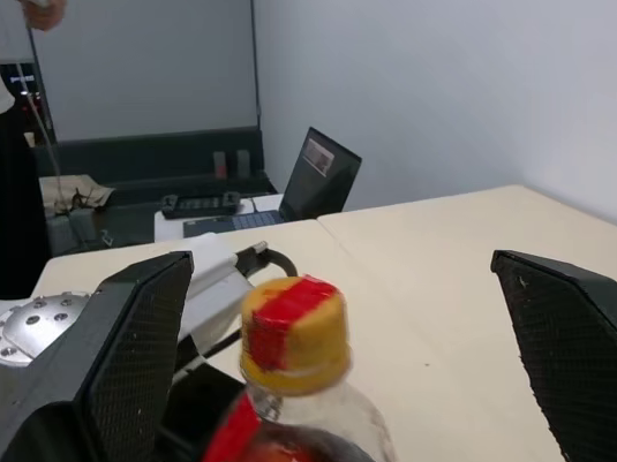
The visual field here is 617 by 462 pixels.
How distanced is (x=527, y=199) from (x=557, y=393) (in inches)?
29.93

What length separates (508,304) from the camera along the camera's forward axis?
10.1 centimetres

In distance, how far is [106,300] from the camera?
2.84 inches

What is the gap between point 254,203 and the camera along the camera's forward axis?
1.183m

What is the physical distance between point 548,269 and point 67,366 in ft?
0.268

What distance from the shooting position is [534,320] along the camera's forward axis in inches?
3.48

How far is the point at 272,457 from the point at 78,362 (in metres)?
0.075

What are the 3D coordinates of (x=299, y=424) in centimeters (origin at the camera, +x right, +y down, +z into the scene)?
(-0.2, 5.2, 12.2)

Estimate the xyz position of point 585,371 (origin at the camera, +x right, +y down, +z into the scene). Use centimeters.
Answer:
(4.4, 2.3, 7.3)

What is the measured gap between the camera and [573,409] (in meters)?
0.076

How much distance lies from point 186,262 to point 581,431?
0.079 metres

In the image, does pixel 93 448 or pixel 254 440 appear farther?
pixel 254 440

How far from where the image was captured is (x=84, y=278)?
58.5 centimetres

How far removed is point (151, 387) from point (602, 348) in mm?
72

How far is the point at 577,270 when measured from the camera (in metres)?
0.083

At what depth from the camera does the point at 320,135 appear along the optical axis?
3.261 ft

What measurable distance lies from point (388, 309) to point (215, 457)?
364 millimetres

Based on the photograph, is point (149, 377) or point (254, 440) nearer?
point (149, 377)

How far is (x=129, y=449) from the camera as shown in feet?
0.225

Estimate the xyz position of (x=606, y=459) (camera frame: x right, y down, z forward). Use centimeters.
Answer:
(4.5, 3.4, 6.9)
